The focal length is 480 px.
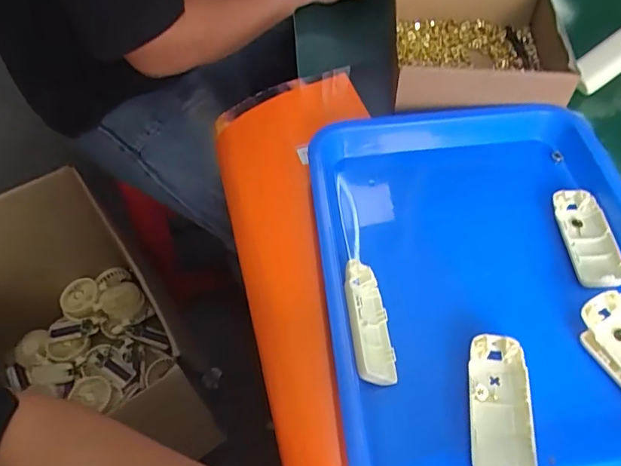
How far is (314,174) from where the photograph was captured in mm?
524

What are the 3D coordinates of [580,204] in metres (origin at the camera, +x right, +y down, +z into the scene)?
(0.273, -0.028, 0.473)

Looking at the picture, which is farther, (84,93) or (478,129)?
(84,93)

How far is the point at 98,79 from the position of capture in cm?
78.6

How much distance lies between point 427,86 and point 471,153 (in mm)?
90

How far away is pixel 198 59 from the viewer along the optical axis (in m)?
0.68

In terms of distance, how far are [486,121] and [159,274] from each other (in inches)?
33.68

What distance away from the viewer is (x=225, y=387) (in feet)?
3.53

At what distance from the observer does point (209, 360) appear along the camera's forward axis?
3.492 ft

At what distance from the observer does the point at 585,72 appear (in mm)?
589

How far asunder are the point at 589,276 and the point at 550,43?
0.31 meters

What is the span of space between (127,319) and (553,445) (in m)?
0.98

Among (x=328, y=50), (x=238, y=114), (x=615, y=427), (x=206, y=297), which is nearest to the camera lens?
(x=615, y=427)

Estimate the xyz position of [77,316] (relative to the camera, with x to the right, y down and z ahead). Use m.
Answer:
(-0.532, 0.192, 1.136)

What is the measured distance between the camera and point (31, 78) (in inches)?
32.18

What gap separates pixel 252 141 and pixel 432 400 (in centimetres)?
38.7

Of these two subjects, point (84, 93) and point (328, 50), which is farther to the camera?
point (84, 93)

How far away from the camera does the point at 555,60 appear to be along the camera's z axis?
1.792 ft

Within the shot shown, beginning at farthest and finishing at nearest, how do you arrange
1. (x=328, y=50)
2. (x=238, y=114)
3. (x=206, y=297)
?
1. (x=206, y=297)
2. (x=328, y=50)
3. (x=238, y=114)

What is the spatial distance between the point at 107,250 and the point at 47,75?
470 mm

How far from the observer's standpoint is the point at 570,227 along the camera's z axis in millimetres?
457

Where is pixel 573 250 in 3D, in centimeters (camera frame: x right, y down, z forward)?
(24.6, 1.7, 43.7)

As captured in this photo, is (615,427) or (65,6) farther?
(65,6)
